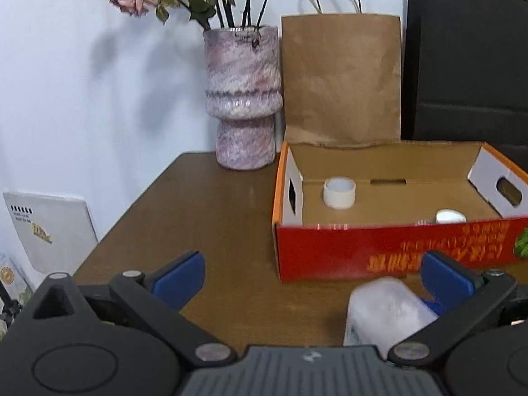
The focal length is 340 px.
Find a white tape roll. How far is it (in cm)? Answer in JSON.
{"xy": [339, 192], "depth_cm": 45.3}
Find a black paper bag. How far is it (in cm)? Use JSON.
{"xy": [475, 71], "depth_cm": 49.2}
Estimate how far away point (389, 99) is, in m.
0.559
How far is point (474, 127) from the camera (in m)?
0.526
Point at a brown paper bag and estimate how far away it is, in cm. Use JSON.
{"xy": [341, 77], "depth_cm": 55.4}
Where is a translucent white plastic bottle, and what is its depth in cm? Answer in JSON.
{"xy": [384, 314], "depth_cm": 19.1}
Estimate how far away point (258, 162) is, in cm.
58.0
